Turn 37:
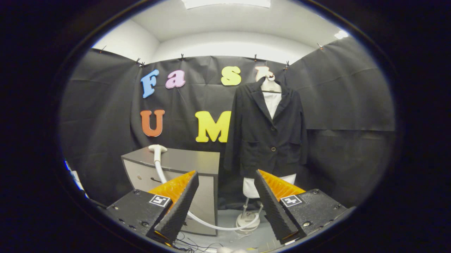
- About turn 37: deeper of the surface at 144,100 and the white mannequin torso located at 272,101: surface at 144,100
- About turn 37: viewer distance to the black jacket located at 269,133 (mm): 580
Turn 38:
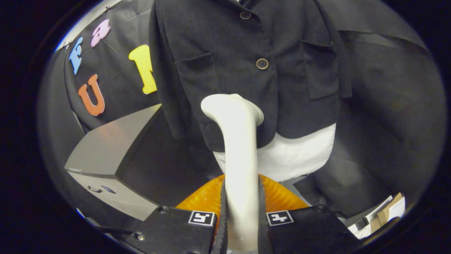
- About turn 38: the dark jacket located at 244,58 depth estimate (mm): 231
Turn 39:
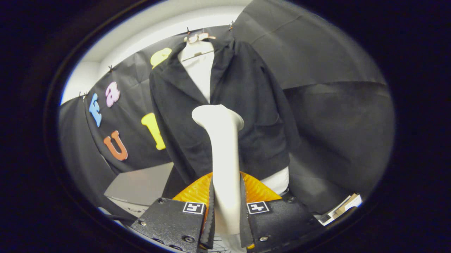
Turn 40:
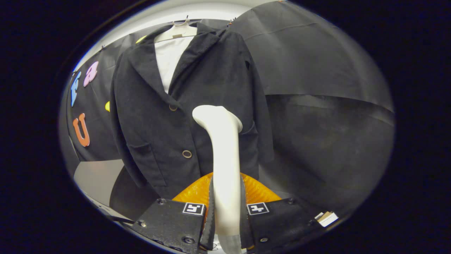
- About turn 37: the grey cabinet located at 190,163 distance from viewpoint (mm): 467
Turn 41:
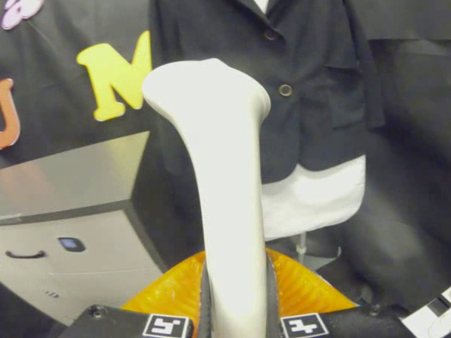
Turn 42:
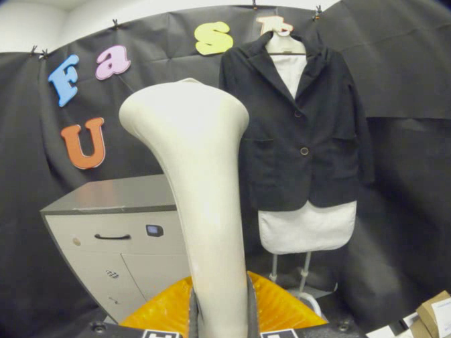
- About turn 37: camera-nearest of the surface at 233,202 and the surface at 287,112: surface at 287,112
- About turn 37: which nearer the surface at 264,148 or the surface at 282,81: surface at 264,148
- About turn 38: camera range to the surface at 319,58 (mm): 206
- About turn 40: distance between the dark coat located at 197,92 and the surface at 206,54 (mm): 116
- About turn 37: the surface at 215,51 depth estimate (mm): 926
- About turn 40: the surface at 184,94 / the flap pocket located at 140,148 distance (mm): 186
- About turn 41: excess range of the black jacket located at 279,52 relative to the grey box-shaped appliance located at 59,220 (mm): 132
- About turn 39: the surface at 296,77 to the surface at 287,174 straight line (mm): 484
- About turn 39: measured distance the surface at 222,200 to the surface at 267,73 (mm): 418
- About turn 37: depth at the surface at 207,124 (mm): 959
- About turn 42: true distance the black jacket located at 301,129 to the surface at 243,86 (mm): 227
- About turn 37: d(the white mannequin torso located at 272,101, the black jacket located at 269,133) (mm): 211
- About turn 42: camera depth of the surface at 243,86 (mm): 608
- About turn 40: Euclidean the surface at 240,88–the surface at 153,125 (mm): 225
